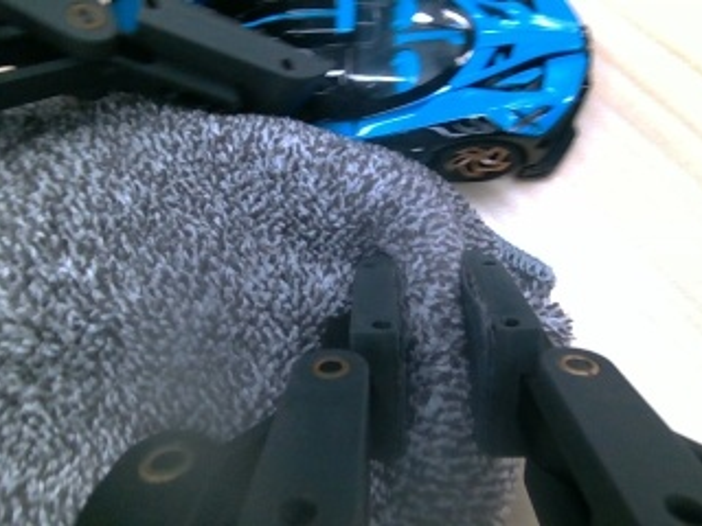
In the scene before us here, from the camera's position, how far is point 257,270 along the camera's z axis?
0.082 meters

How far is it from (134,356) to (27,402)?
1.6 centimetres

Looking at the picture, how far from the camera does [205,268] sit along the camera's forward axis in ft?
0.268

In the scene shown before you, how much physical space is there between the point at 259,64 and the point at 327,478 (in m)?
0.082

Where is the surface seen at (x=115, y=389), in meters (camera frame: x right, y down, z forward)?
(-0.037, 0.020, 0.077)

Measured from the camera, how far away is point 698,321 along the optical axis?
0.356ft

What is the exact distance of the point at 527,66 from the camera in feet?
0.385

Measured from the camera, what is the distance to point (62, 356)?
0.077 meters

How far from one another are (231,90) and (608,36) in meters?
0.112

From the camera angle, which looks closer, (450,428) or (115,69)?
(450,428)

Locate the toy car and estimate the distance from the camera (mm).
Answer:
(468, 77), 117 mm

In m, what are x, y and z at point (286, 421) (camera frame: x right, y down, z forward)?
(-0.008, 0.019, 0.058)

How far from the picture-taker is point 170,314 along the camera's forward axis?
8.0 centimetres

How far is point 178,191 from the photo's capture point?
8.4cm

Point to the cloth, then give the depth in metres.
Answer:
[139, 286], 0.080 metres

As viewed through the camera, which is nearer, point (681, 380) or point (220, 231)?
point (220, 231)

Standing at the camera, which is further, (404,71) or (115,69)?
(404,71)

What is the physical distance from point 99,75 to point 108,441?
0.068 metres

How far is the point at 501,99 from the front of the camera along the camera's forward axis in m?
0.113
